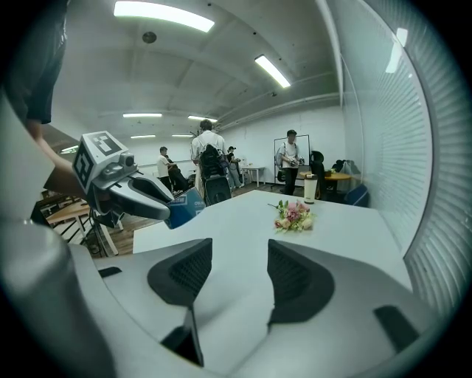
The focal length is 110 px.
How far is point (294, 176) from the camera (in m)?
2.351
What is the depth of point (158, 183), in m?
0.189
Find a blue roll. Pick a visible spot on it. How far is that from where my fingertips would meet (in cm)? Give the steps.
Where the fingertips would meet: pixel (230, 239), depth ~ 10.7 cm
Blue roll: pixel (184, 207), depth ~ 17.3 cm
Forward = object depth - fingertip depth = 17.3 - 10.7 = 6.6 cm
Right of the fingertips ~ -8.0 cm
Down from the fingertips ~ -1.9 cm
Total distance = sqrt(forward**2 + right**2 + down**2) = sqrt(6.6**2 + (-8.0)**2 + (-1.9)**2) = 10.5 cm
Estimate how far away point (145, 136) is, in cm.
470.8
